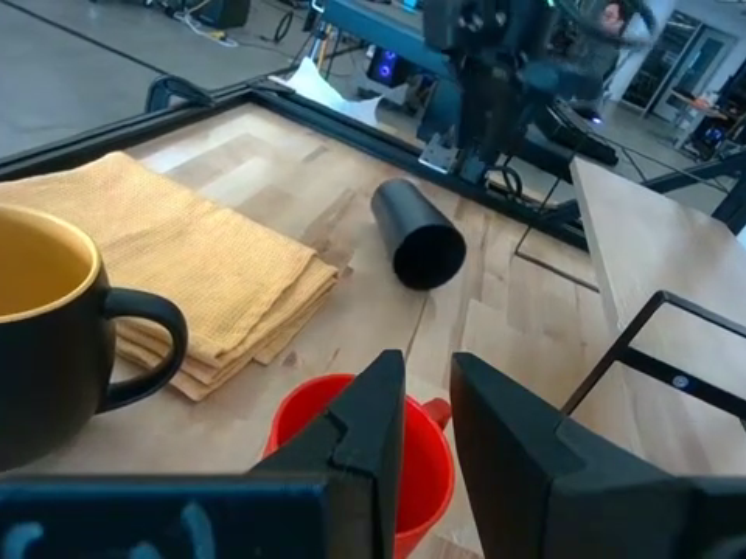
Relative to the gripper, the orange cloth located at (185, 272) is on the left.
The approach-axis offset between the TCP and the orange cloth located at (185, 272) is 27 cm.
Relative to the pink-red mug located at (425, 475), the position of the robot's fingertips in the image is higher.
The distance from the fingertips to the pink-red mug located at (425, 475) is 14 cm.
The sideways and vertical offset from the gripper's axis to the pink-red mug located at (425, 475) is 1 cm right and 11 cm down.
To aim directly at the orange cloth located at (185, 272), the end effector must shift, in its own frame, down.
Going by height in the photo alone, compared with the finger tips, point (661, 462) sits lower.
